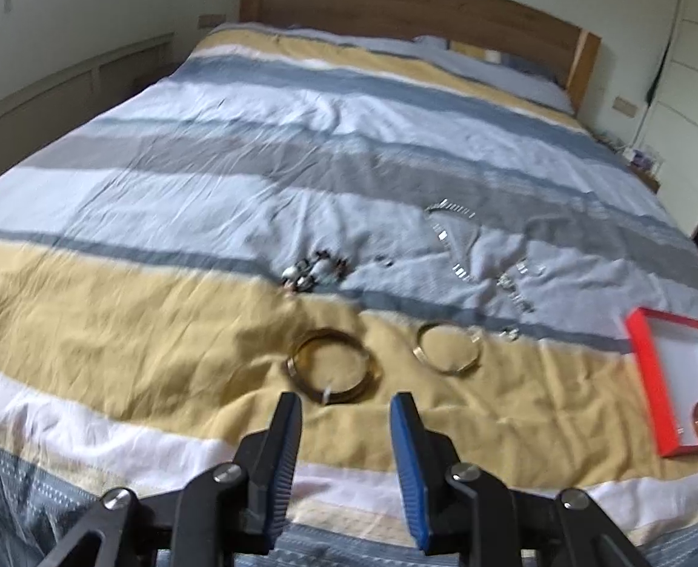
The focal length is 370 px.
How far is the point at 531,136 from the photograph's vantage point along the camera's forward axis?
960 millimetres

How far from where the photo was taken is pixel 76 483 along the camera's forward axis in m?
0.193

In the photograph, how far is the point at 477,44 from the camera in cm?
150.6

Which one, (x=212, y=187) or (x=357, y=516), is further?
(x=212, y=187)

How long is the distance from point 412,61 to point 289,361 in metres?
1.437

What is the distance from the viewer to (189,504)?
57mm

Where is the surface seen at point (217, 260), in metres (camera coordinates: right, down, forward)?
(-0.142, -0.026, 0.385)

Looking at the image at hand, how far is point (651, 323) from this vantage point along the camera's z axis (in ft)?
1.338

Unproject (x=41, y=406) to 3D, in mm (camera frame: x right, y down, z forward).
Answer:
(-275, 105, 234)

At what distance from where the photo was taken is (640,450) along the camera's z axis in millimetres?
283

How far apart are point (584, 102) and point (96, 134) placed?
224.4 centimetres

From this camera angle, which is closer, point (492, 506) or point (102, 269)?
point (492, 506)

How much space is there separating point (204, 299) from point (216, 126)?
19.87 inches

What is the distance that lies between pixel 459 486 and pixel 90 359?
338 mm

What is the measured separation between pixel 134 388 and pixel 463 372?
299 millimetres

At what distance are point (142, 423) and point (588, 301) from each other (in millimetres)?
544

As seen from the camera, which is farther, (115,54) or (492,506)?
(115,54)

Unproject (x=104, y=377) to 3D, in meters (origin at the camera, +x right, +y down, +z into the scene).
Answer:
(-0.217, 0.080, 0.271)

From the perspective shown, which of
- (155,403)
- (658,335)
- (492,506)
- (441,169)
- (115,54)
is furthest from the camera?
(115,54)

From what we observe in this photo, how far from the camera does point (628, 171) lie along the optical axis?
97.2 centimetres

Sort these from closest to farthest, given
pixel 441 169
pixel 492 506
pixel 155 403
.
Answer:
pixel 492 506
pixel 155 403
pixel 441 169

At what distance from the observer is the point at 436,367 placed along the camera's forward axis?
33.5 cm

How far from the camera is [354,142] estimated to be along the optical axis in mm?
686
